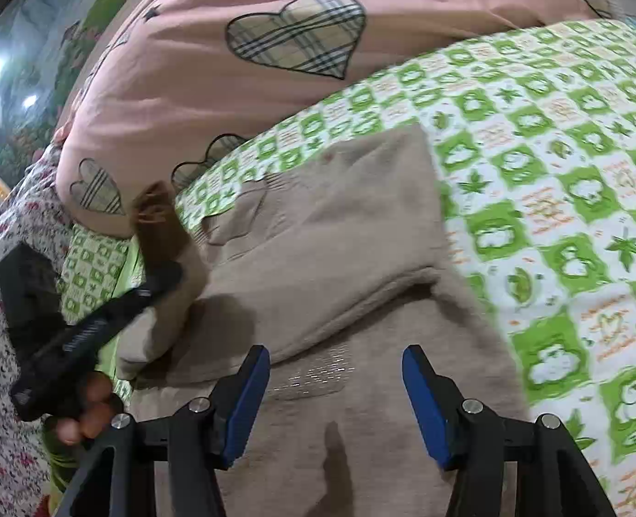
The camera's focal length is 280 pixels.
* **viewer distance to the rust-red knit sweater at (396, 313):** rust-red knit sweater not found
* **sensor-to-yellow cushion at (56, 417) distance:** not found
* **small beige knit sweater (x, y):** (338, 250)
